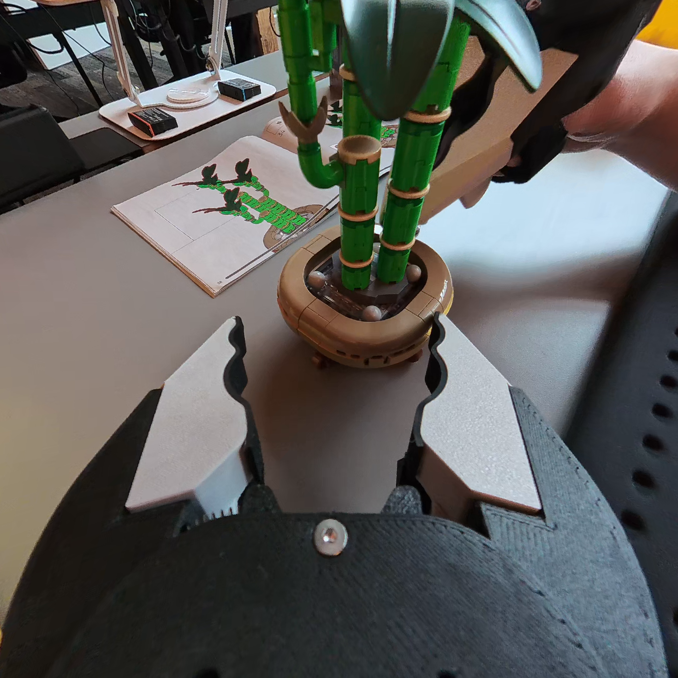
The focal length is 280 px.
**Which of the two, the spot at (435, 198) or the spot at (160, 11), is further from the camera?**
The spot at (160, 11)

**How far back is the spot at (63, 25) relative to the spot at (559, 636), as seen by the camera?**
0.987 m

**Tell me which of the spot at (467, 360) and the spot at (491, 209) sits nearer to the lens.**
The spot at (467, 360)

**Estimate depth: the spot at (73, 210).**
0.290 m

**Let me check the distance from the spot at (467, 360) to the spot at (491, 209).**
0.248 m

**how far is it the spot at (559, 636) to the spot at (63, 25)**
1.845 m

